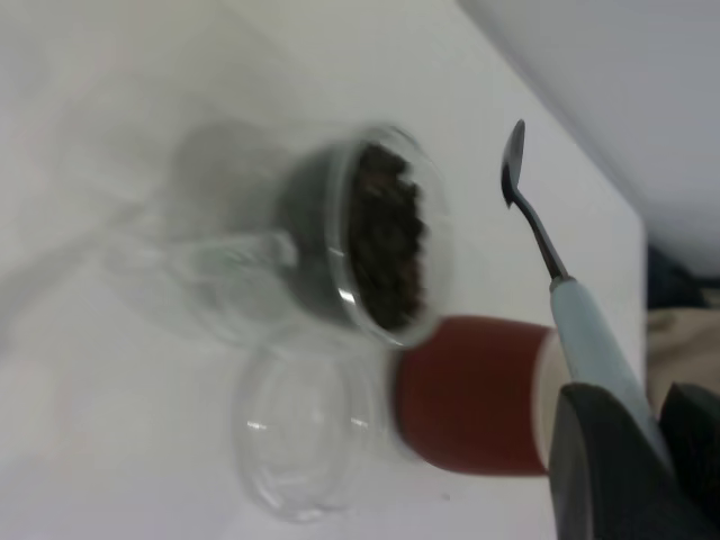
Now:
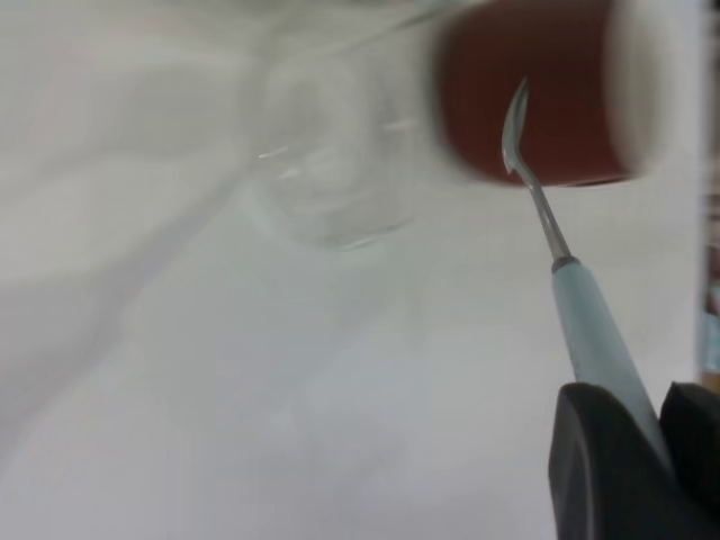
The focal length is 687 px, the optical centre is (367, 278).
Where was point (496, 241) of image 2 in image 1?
[423, 510]
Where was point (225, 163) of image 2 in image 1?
[196, 436]
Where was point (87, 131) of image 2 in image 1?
[96, 410]
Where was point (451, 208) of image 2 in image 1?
[384, 479]
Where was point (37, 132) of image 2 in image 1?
[59, 411]
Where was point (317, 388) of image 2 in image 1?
out of view
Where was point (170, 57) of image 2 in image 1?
[170, 355]
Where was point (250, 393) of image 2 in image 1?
out of view
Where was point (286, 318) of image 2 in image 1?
out of view
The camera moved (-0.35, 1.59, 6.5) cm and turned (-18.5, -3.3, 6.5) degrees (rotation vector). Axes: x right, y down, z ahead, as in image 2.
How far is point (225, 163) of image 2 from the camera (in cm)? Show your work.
Same point in image 1: (196, 436)
Lens distortion: small
Corrected for the turn = (196, 436) rotated by (18.5, 3.3, -6.5) degrees = (247, 227)
Parallax in y = 227 - 163 = 64 px
Pixels from centre = 227 - 278 = -51 px
Depth = (focal length * move down - pixels from centre * move ahead) / parallax = (687 * 1.59 - (-51) * 6.5) / 64 = (1092.33 - (-331.5)) / 64 = 1423.83 / 64 = 22.2 cm
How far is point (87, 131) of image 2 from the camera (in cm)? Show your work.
Same point in image 1: (96, 410)
Lens distortion: small
Corrected for the turn = (96, 410) rotated by (18.5, 3.3, -6.5) degrees = (148, 213)
Parallax in y = 213 - 131 = 82 px
Pixels from centre = 213 - 278 = -65 px
Depth = (focal length * move down - pixels from centre * move ahead) / parallax = (687 * 1.59 - (-65) * 6.5) / 82 = (1092.33 - (-422.5)) / 82 = 1514.83 / 82 = 18.5 cm
